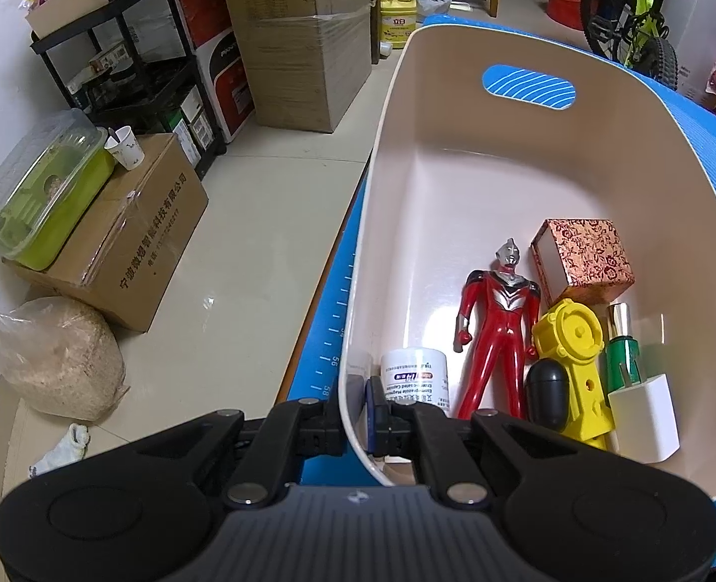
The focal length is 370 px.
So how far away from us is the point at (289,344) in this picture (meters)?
Approx. 0.735 meters.
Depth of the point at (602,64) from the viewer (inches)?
Approx. 8.2 inches.
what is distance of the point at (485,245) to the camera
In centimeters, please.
Approx. 26.5 centimeters.
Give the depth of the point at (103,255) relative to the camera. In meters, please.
Approx. 0.580 meters.
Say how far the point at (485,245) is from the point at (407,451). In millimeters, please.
Approx. 203 millimeters.
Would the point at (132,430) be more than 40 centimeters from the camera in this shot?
Yes.
